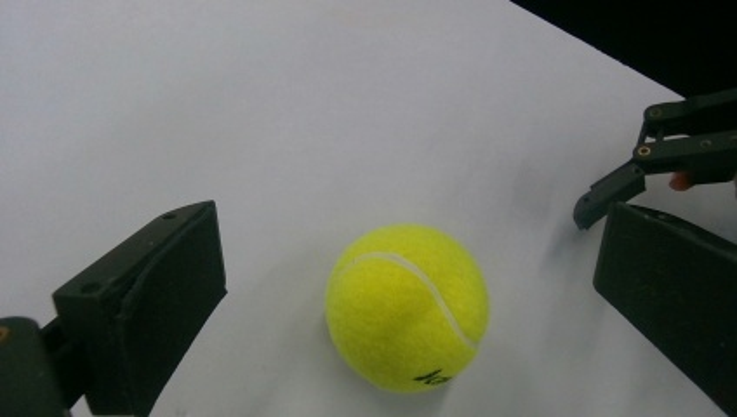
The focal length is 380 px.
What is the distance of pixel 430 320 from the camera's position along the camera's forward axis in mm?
127

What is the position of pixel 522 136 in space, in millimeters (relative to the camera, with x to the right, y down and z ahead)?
(109, -51, 266)

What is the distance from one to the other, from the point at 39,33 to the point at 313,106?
163 millimetres

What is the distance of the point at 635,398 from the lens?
0.195m

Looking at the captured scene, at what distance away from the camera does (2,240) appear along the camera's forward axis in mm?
167

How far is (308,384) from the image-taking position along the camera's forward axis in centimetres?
16.6

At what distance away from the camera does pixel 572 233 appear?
23.7 cm

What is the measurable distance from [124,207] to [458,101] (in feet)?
0.707

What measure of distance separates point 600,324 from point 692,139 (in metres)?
0.106

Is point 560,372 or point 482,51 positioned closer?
point 560,372

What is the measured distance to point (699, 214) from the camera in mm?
268

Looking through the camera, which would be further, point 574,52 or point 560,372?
point 574,52

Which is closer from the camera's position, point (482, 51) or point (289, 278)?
point (289, 278)

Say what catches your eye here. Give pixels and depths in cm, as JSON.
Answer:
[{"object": "tennis ball", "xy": [405, 308], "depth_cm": 12.7}]

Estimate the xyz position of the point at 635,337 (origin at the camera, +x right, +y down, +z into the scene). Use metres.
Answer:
(0.151, 0.073, 0.212)

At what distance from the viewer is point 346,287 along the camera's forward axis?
13.7 centimetres

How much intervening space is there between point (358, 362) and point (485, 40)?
0.273 m

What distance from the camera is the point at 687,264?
0.071 m
